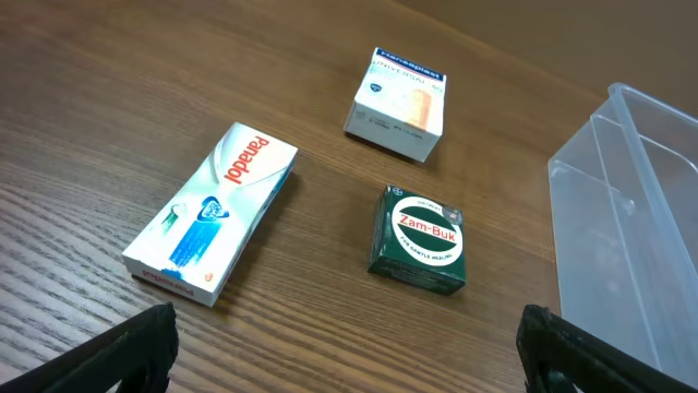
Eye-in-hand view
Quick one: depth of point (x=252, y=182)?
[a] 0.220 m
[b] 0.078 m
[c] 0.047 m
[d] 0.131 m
[a] 0.220 m
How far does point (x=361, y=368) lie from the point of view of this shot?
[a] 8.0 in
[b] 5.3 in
[a] 8.0 in
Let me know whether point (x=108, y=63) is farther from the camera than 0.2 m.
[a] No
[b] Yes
[b] Yes
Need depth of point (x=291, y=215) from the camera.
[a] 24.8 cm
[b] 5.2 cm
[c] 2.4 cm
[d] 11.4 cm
[a] 24.8 cm
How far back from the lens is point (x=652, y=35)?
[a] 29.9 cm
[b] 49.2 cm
[b] 49.2 cm
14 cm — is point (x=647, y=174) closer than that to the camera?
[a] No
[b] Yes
[a] No
